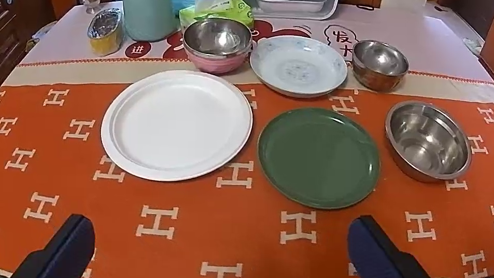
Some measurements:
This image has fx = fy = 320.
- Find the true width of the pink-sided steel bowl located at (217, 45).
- 12.1cm
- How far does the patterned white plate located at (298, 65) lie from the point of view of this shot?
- 58.0cm
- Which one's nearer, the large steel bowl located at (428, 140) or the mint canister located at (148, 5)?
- The large steel bowl
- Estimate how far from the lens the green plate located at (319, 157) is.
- 43.0cm
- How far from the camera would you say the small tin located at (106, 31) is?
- 62.3cm
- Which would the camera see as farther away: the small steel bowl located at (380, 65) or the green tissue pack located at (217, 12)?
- The green tissue pack
